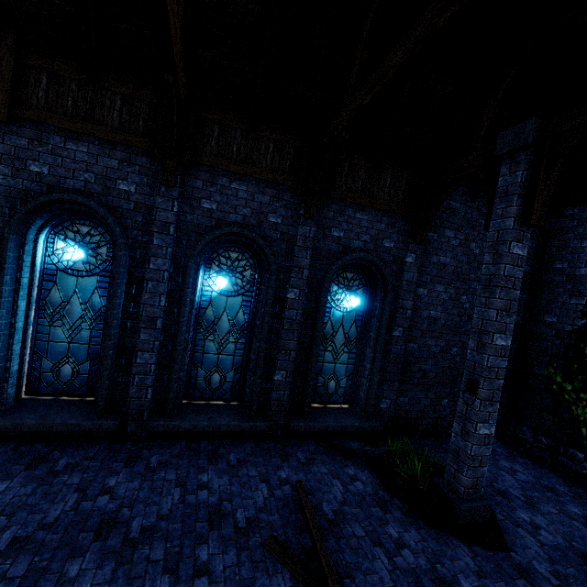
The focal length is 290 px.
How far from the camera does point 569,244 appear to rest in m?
8.27

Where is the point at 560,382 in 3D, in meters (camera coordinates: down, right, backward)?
(2.44, 7.29, -8.00)

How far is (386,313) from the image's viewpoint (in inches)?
288

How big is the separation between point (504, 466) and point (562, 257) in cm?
597

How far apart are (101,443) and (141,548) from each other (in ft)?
9.02

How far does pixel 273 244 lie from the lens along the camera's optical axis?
21.8 ft

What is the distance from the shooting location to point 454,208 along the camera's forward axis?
7949 millimetres

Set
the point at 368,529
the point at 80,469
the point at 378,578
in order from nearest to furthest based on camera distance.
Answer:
the point at 378,578
the point at 368,529
the point at 80,469

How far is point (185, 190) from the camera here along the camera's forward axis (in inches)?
237

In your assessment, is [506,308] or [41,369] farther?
[41,369]

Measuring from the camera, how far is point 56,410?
5.66 meters

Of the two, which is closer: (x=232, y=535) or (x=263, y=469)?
(x=232, y=535)

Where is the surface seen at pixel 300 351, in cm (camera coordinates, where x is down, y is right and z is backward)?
(140, 16, -704)

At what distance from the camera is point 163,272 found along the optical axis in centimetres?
598

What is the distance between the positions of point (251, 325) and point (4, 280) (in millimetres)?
4573

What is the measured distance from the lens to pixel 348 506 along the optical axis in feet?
17.2

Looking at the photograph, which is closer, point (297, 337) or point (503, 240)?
point (503, 240)

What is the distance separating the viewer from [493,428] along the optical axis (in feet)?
17.0

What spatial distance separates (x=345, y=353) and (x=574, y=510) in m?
5.63

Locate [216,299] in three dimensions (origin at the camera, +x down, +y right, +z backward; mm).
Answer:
(138, -1766, -6770)

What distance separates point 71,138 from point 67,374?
15.1ft

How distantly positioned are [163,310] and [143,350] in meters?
0.90

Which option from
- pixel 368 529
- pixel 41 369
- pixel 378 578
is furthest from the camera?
pixel 41 369
